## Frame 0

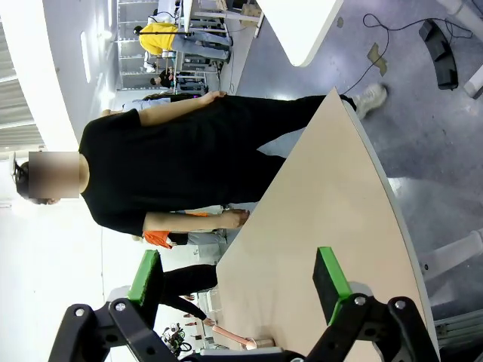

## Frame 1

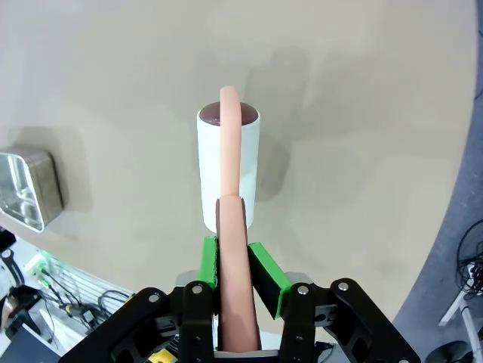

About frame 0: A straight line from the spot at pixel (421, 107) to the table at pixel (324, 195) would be 1057 mm long.
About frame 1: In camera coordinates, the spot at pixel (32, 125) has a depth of 339 mm.
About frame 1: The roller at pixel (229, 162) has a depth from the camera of 160 mm.
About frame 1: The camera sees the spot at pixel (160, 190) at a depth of 311 mm.
